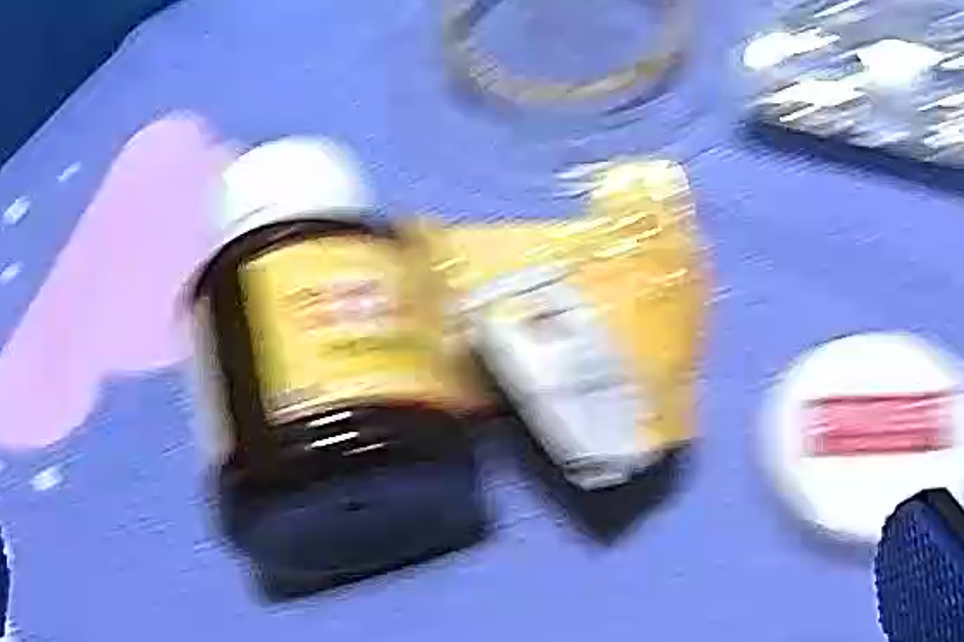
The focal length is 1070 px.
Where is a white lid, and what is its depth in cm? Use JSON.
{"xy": [303, 176], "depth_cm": 18.3}
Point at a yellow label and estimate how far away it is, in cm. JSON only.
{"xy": [341, 307], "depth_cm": 15.8}
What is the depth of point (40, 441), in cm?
20.2
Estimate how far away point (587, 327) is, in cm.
15.3
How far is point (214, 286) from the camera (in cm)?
16.5
